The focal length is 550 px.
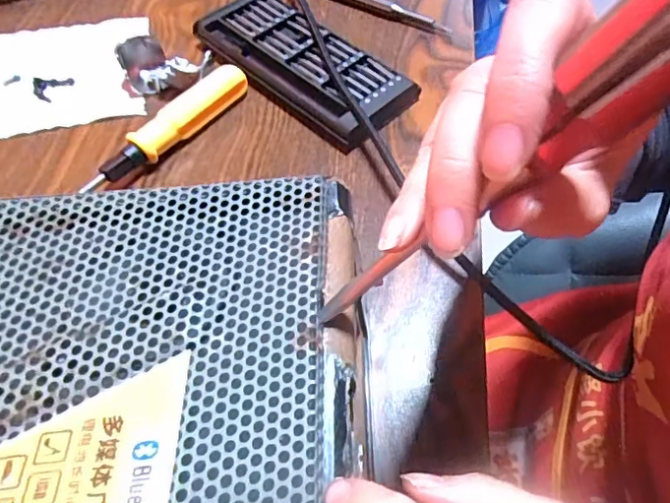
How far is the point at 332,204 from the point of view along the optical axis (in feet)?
0.647

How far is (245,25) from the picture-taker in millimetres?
396

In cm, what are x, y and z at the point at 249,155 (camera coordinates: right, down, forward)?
(-4.7, -5.9, 34.4)

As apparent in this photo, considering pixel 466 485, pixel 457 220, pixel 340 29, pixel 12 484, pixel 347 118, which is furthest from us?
pixel 340 29

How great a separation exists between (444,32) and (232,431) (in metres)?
0.321

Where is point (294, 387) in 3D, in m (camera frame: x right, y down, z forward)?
(-0.010, 0.038, 0.165)

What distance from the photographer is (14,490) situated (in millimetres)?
153

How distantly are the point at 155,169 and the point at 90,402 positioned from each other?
8.17 inches

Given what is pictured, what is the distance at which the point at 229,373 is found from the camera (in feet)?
0.564

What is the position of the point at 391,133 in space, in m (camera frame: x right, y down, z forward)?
(0.038, -0.074, 0.341)

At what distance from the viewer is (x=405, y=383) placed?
0.250 metres

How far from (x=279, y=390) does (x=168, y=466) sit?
0.107 ft

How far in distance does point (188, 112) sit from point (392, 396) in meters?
0.210

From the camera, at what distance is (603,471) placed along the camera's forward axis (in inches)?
11.87

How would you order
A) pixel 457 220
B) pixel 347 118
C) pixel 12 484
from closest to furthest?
pixel 457 220 → pixel 12 484 → pixel 347 118

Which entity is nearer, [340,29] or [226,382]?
[226,382]

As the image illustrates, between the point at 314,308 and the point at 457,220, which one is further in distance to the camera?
the point at 314,308

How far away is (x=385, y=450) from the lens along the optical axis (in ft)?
0.788

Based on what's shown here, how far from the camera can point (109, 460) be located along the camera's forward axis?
15.3cm

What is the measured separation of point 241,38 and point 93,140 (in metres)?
0.114

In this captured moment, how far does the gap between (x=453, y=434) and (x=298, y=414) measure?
0.110 m

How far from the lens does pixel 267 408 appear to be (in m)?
0.164

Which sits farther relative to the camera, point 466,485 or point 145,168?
point 145,168
